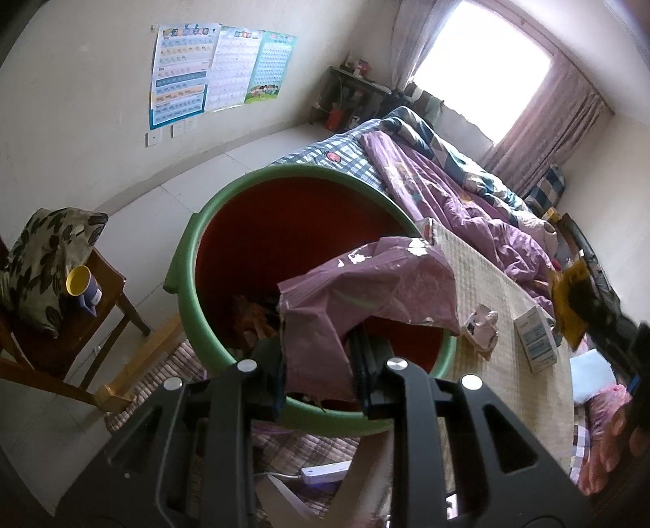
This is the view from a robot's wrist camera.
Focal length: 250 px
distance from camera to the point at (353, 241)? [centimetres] 30cm
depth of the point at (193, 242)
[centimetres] 15cm
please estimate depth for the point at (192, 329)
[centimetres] 12cm
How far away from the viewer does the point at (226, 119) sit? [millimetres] 1449mm
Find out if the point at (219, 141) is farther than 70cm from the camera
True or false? True
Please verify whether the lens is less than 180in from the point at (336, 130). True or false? True
